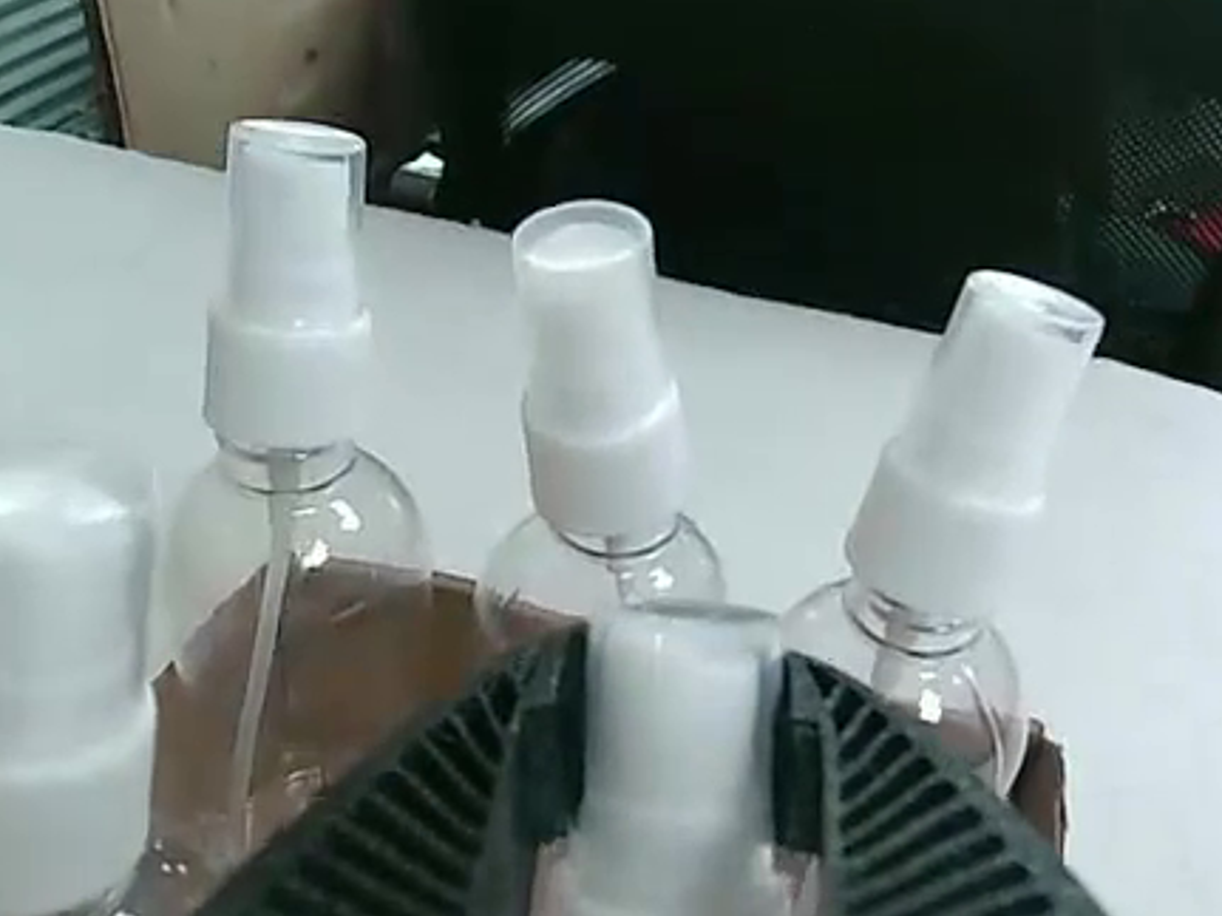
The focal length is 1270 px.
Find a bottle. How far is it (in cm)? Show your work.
Position in the image: (299, 565)
Edges: (183, 495), (413, 498)
Apparent size = √((413 - 183)² + (498 - 495)²) = 230 px
Actual size ≈ 3.3 cm
Distance = focal length · actual size / apparent size = 1270 · 3.3 / 230 = 18.2 cm
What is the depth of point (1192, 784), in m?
0.300
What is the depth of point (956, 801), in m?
0.107
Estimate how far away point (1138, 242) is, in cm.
56.0
